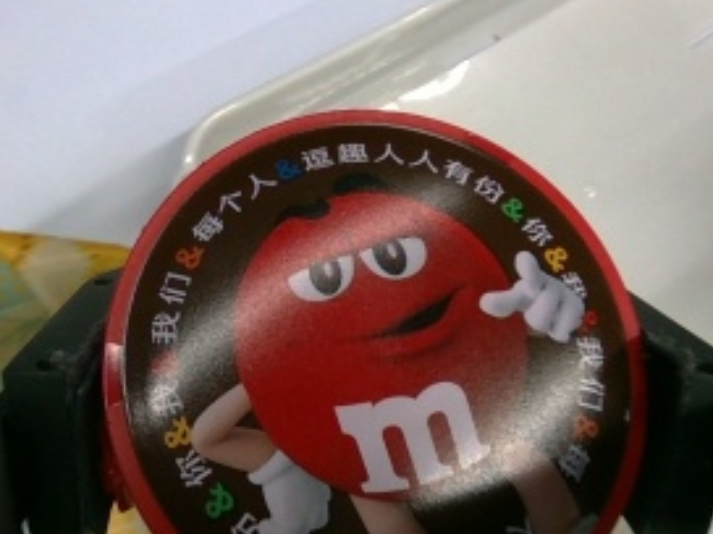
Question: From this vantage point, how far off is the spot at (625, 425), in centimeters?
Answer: 7.6 centimeters

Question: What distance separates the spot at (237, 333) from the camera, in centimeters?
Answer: 7.0 centimeters

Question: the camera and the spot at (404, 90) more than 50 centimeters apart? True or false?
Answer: false

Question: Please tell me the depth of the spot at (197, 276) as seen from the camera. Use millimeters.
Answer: 71 millimeters

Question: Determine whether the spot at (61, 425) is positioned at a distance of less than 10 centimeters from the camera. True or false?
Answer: true

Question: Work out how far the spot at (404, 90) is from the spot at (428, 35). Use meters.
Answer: 0.026 meters

